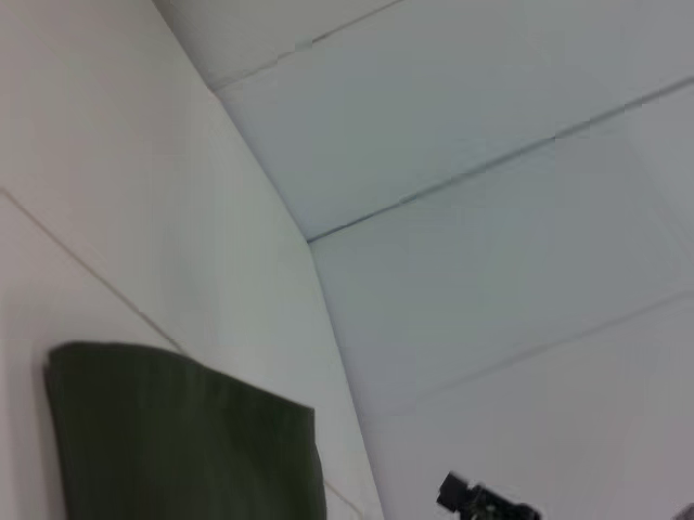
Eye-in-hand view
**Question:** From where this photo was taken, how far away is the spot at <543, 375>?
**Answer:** 97.8 cm.

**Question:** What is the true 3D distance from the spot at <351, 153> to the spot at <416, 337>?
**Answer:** 33.4 cm.

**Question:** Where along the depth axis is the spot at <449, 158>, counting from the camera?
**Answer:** 119.4 cm.

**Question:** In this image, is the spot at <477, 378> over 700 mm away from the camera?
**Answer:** Yep.

